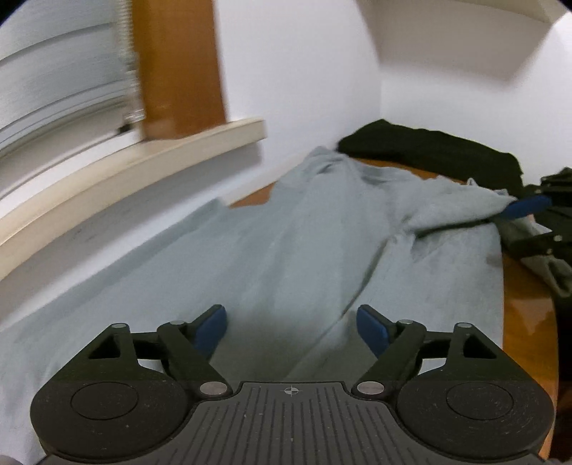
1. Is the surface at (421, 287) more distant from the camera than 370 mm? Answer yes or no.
no
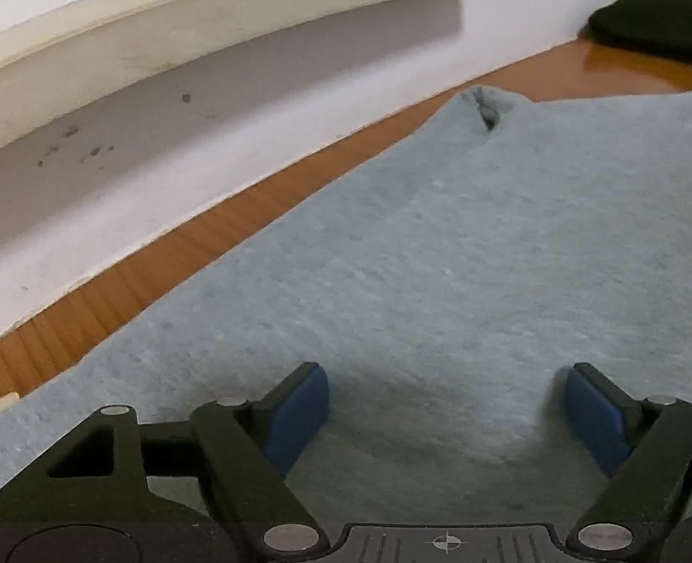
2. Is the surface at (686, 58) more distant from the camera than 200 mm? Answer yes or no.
yes
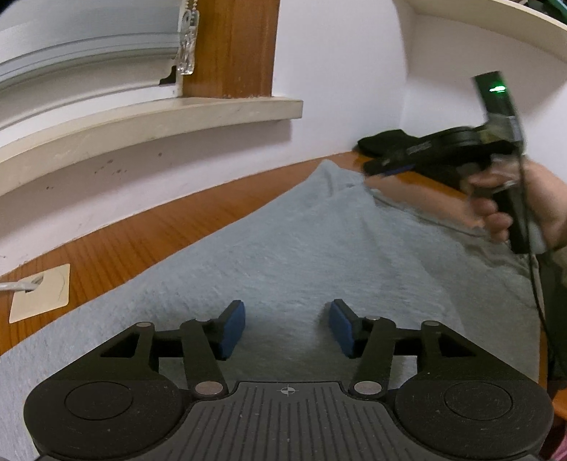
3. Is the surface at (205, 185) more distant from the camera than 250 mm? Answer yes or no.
yes
